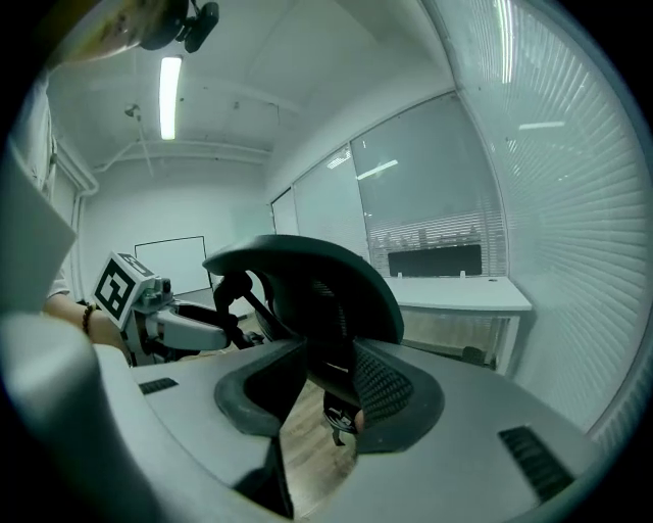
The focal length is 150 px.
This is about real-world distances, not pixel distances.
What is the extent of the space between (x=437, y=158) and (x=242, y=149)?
3486 mm

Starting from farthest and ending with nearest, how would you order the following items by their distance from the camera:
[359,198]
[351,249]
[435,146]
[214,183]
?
[214,183], [351,249], [359,198], [435,146]

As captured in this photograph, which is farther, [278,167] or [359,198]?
[278,167]

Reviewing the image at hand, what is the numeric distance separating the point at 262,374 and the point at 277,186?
3.370m

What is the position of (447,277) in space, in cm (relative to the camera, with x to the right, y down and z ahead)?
(102.8, 13.1, 113.6)

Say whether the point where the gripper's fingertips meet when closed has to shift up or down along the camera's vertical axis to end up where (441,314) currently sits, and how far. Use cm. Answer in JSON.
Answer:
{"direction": "down", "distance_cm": 24.0}

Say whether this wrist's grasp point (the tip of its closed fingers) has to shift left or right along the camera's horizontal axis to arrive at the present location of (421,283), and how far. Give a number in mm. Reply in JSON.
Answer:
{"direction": "right", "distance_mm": 772}

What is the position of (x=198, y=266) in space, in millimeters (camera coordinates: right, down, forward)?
(-2229, 67, 2188)

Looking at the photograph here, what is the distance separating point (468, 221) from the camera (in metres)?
0.954

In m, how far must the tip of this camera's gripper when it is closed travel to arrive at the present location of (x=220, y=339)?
0.110

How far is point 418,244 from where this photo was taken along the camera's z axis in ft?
4.216

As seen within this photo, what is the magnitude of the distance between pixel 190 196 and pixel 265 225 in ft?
5.560

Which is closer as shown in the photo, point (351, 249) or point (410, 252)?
point (410, 252)

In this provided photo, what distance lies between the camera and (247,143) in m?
2.566

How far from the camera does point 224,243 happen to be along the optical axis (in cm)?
272.6

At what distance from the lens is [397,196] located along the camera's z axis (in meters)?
1.351

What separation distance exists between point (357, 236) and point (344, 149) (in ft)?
3.657

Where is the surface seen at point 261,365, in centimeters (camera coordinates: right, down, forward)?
(-3.4, 5.2, 6.6)

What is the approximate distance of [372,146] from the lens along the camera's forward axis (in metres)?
1.412

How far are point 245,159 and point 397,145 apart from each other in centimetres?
319.1

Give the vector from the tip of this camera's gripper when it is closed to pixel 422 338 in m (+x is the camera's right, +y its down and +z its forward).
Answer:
(0.599, 0.426, 0.713)

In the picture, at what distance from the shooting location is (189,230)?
231.4cm

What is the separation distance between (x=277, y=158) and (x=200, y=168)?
1668mm

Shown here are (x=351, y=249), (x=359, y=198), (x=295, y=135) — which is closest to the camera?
(x=359, y=198)

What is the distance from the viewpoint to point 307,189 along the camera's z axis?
226.3 cm

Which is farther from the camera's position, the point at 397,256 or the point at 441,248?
the point at 397,256

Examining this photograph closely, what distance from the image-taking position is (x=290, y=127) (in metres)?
2.312
